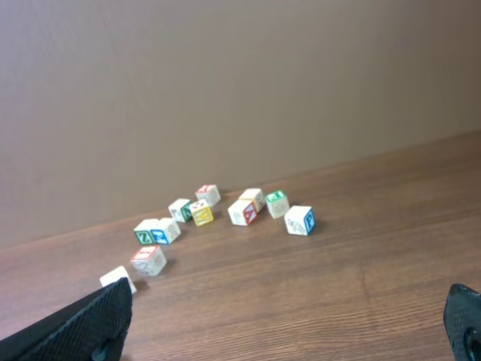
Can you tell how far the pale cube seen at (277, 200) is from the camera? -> ~50.7 cm
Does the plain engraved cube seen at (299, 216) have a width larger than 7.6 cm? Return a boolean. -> False
